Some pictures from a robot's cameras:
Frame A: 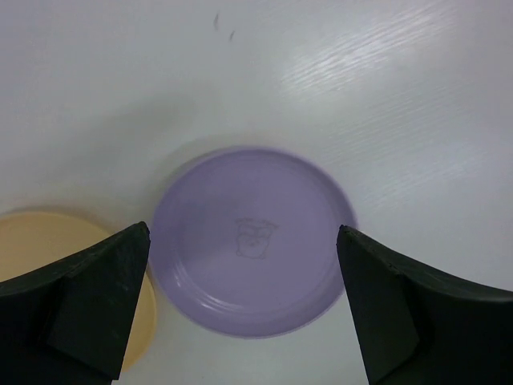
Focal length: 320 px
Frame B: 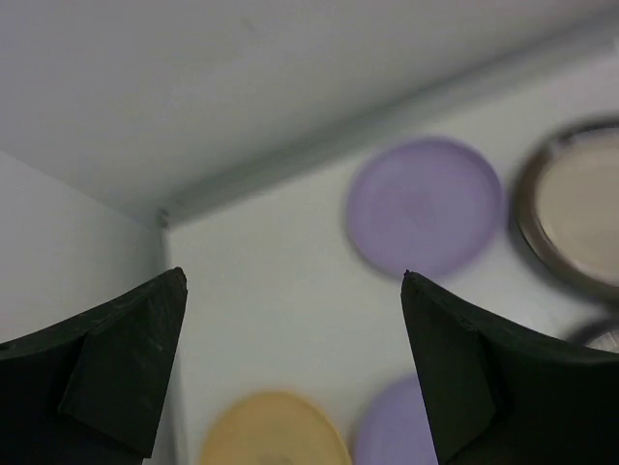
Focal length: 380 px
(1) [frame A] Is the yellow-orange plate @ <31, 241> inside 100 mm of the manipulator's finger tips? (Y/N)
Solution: N
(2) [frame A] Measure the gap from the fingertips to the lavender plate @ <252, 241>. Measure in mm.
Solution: I estimate 167 mm.
